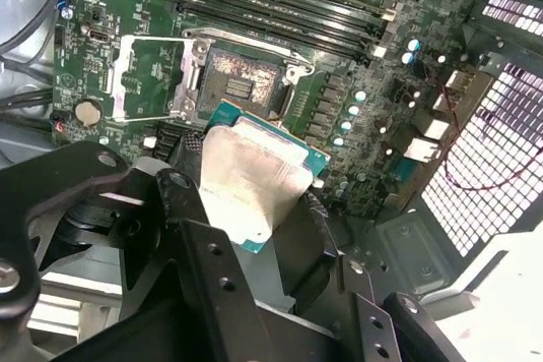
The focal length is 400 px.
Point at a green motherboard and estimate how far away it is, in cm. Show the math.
Location: (335, 51)
Edge pixels: (54, 91), (434, 91)
Size in pixels = 434 - 54 = 380 px
Physical size ≈ 29.8 cm
Distance = focal length × physical size / size in pixels = 400 × 29.8 / 380 = 31.4 cm
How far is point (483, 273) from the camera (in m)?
0.24
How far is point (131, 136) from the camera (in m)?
0.34
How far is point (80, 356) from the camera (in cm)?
6.2
